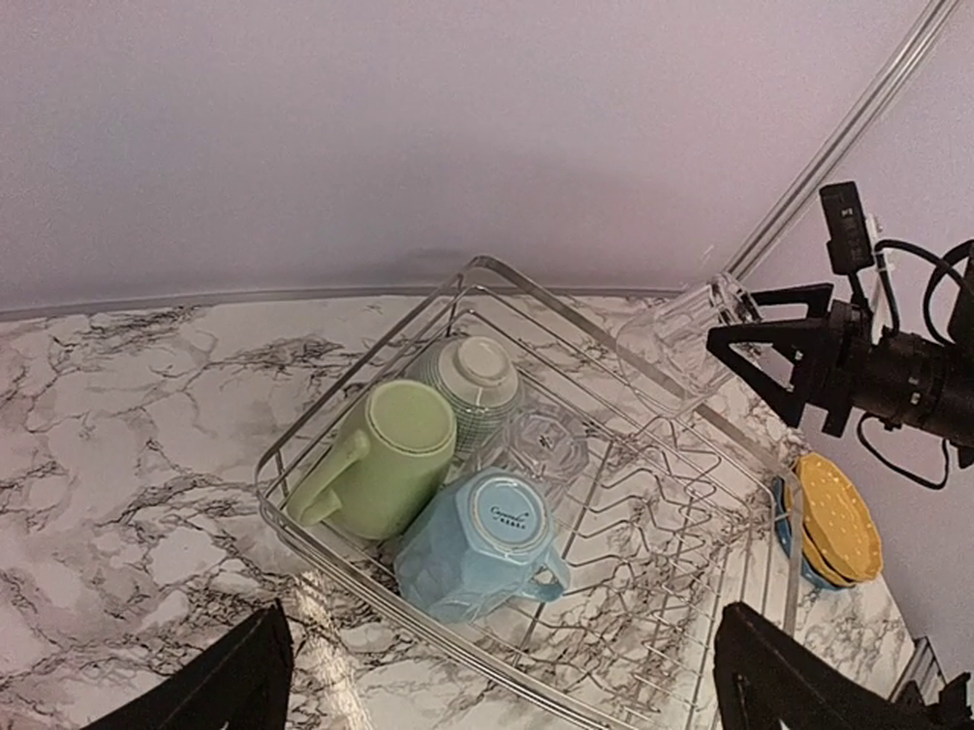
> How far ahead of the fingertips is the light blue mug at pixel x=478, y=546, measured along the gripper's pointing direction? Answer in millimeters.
138 mm ahead.
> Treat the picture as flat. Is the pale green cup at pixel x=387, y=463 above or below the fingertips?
The pale green cup at pixel x=387, y=463 appears above the fingertips in the picture.
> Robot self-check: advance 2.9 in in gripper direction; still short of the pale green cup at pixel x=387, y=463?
Yes
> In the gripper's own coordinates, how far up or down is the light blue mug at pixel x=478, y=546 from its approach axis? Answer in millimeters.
Shift 105 mm down.
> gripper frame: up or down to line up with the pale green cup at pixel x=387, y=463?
You'd move down.
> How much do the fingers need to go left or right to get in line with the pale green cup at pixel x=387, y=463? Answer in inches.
Best guess: 2.5 in left.
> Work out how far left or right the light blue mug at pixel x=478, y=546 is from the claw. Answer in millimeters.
Close to 11 mm left.
